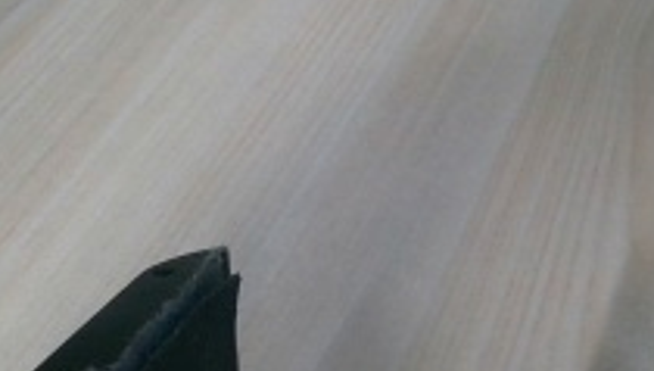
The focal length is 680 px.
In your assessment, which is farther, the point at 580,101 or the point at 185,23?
the point at 185,23

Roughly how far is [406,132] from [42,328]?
0.270ft

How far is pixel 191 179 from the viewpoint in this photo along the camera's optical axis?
149mm

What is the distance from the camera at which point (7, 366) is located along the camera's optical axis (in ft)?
0.42

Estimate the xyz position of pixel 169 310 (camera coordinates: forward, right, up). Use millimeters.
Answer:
(78, -17, -14)

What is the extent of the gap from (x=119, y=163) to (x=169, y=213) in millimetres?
18

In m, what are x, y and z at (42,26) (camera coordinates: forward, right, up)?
(0.178, -0.067, 0.038)

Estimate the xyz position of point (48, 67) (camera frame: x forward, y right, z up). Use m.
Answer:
(0.171, -0.063, 0.027)

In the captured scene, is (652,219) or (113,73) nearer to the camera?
(652,219)

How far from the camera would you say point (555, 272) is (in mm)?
129

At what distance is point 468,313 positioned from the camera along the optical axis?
0.413ft

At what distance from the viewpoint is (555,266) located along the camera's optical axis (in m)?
0.13

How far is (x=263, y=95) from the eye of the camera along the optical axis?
0.16 metres

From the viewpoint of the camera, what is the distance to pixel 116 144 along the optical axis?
0.512 feet

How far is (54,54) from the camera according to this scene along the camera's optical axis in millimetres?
173

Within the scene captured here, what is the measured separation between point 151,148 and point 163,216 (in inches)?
0.72

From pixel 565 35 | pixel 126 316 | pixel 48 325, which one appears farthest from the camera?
pixel 565 35

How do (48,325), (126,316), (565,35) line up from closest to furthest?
(126,316) → (48,325) → (565,35)

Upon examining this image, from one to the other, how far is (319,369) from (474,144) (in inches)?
2.36

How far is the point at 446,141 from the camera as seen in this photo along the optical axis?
0.489 ft

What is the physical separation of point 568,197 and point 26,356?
4.31 inches
